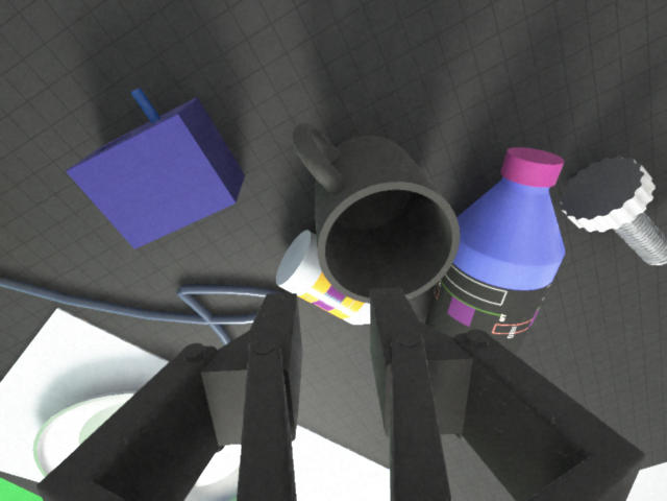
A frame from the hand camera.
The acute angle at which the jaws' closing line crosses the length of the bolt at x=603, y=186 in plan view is 41 deg.
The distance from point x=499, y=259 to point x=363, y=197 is 9.3cm.
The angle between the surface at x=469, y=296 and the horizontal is 47 deg.
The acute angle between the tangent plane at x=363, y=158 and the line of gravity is 1 deg.
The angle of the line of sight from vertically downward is 33 deg.
